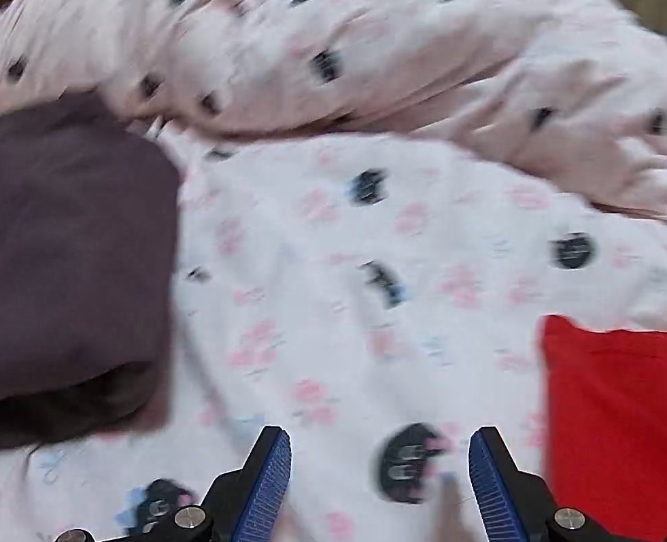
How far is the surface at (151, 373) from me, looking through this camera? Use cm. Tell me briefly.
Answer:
14.6 centimetres or so.
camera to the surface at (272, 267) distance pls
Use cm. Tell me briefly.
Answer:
About 24.5 centimetres.
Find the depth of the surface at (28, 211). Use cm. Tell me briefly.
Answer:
Roughly 15.4 centimetres from the viewpoint.
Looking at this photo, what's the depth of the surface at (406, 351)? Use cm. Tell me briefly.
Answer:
Roughly 19.9 centimetres.
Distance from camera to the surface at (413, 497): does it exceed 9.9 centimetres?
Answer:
yes
